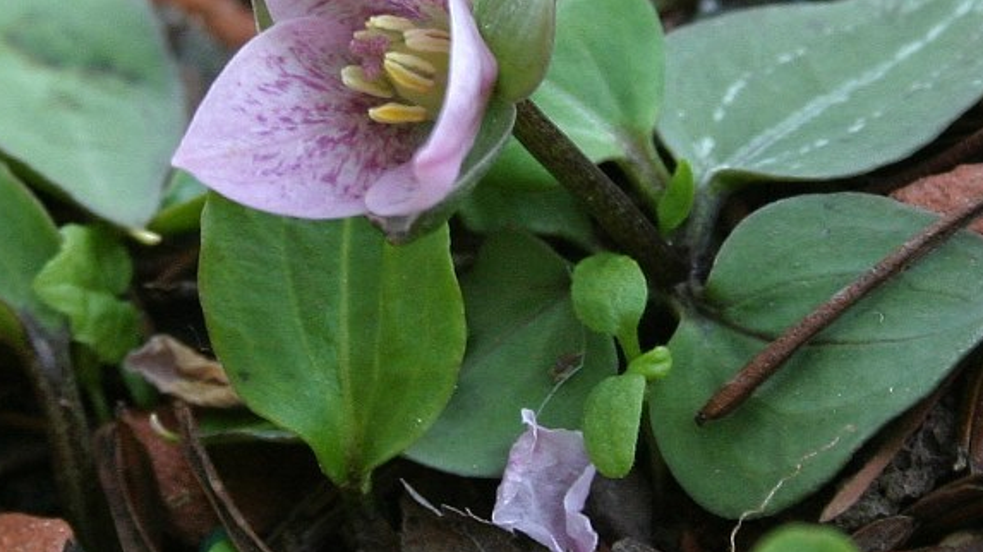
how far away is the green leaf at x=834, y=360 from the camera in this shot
Maybe 8.1 in.
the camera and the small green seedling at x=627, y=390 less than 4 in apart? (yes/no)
no
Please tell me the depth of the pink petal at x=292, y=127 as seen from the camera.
7.9 in, roughly.
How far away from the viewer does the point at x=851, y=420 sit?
Approximately 7.9 in.
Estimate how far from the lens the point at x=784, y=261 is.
8.5 in from the camera.
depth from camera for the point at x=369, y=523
It's 8.6 in away.
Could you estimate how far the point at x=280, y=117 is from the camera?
7.9 in from the camera.
